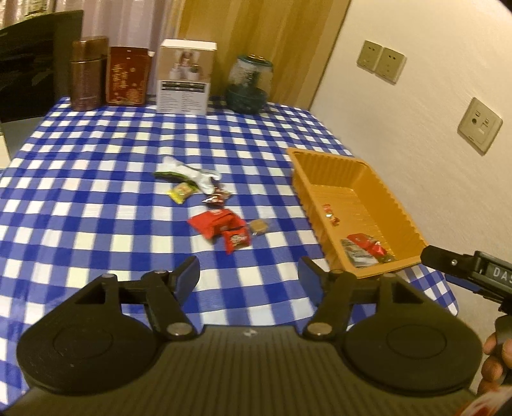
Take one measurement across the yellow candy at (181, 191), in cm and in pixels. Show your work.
Real size ~ 3.9 cm
Opposite edges: (172, 199), (191, 185)
Apparent size = sqrt((191 - 172)**2 + (199 - 185)**2) = 24 px
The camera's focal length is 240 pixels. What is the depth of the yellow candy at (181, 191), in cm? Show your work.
Distance from the camera = focal length * real size / apparent size = 240 * 3.9 / 24 = 39.0 cm
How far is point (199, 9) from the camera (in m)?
0.49
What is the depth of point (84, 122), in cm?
45.3
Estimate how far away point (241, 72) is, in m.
0.58
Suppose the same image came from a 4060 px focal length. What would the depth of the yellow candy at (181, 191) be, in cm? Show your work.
Distance from the camera = focal length * real size / apparent size = 4060 * 3.9 / 24 = 659.8 cm
